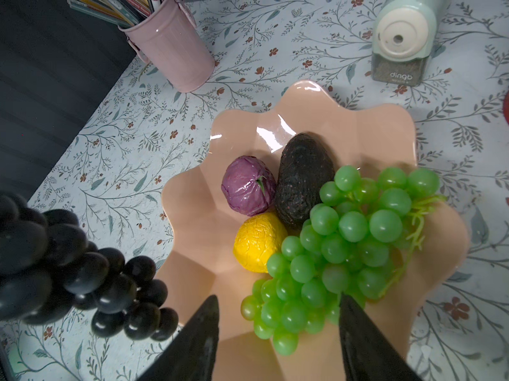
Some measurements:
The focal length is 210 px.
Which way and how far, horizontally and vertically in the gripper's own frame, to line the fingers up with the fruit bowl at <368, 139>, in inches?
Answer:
right by 3.3 / up by 1.3
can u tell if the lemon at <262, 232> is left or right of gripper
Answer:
left
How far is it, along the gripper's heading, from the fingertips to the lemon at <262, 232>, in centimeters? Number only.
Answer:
8.9
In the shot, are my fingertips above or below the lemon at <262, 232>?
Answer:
below
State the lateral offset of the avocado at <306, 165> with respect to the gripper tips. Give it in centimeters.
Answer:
right by 2.6
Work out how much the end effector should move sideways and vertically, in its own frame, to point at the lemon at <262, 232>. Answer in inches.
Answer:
left by 0.5 / down by 1.2
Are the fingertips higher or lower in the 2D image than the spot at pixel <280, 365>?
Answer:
higher
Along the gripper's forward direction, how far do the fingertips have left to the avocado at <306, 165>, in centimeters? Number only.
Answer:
11.5
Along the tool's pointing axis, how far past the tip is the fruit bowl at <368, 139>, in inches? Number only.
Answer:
5.2
